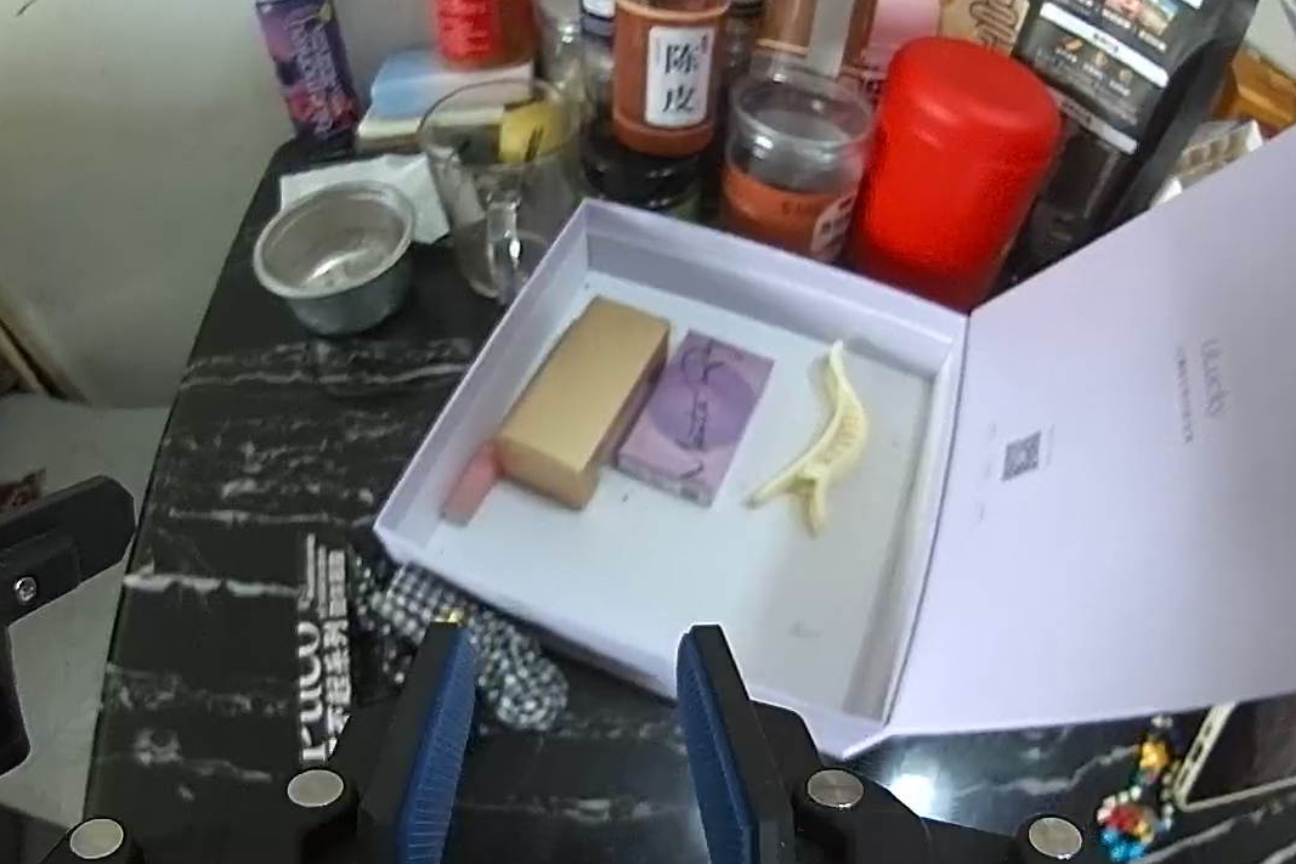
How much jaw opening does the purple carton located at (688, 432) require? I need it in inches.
2.0 in or so.
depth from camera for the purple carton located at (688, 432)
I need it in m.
The camera is 0.364 m from the purple carton located at (688, 432).
